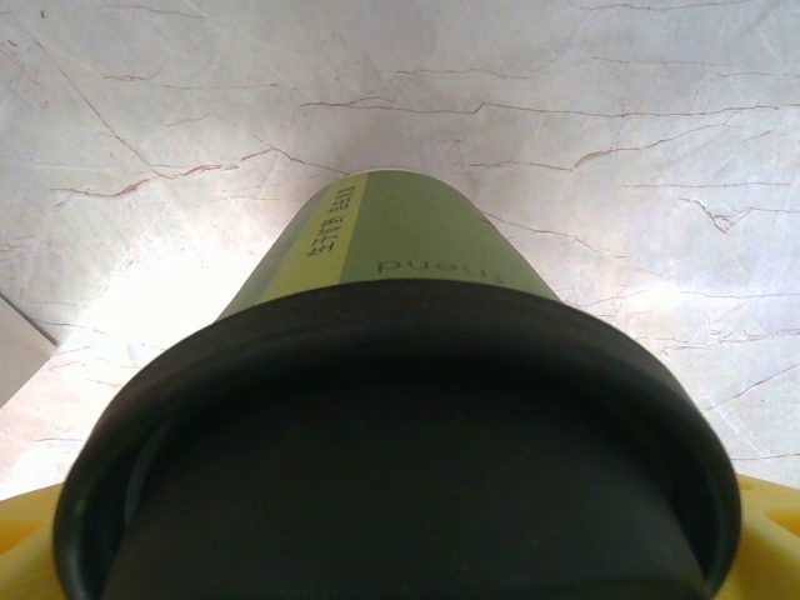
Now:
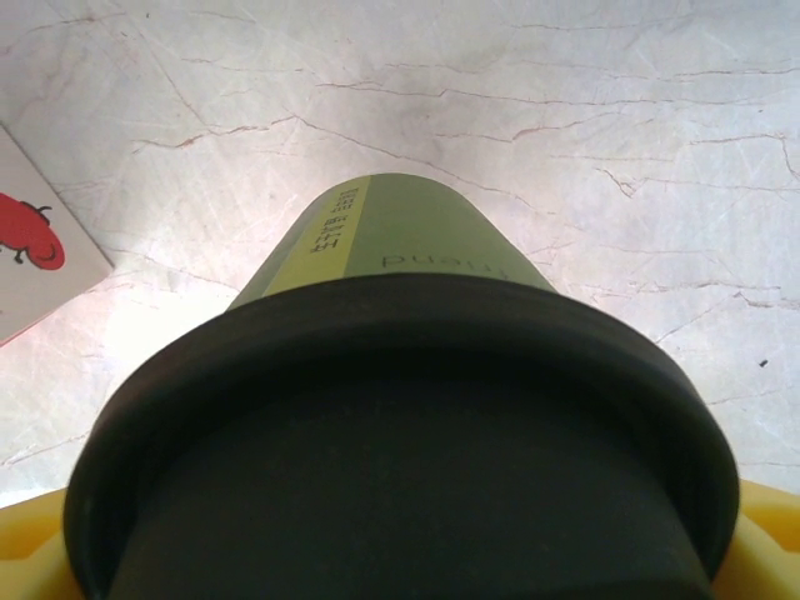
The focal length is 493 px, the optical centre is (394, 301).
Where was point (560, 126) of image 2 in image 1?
[640, 147]
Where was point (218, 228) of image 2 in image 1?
[184, 293]
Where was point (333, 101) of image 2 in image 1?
[324, 126]
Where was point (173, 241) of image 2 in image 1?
[128, 311]
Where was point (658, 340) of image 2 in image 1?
[739, 392]
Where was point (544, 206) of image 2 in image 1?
[611, 249]
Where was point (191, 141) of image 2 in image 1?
[134, 188]
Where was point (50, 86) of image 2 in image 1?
out of view
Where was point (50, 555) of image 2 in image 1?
on the gripper
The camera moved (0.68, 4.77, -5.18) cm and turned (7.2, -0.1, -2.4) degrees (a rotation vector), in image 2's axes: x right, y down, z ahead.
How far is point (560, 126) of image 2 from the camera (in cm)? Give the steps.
Same point in image 1: (640, 147)
Lens distortion: small
With the camera's turn undone = (640, 147) rotated by (-7.2, 0.1, 2.4) degrees = (639, 223)
Parallax in y = 223 - 126 = 97 px
Pixels from centre = 223 - 301 = -78 px
Depth = (focal length * move down - pixels from centre * move ahead) / parallax = (493 * 4.77 - (-78) * (-5.18)) / 97 = (2351.61 - 404.04) / 97 = 1947.57 / 97 = 20.1 cm
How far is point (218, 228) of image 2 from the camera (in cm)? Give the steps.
Same point in image 1: (184, 293)
Lens distortion: small
With the camera's turn undone = (184, 293) rotated by (-7.2, 0.1, 2.4) degrees = (183, 346)
Parallax in y = 346 - 228 = 118 px
Pixels from centre = 346 - 301 = 45 px
Depth = (focal length * move down - pixels from centre * move ahead) / parallax = (493 * 4.77 - 45 * (-5.18)) / 118 = (2351.61 - (-233.1)) / 118 = 2584.71 / 118 = 21.9 cm
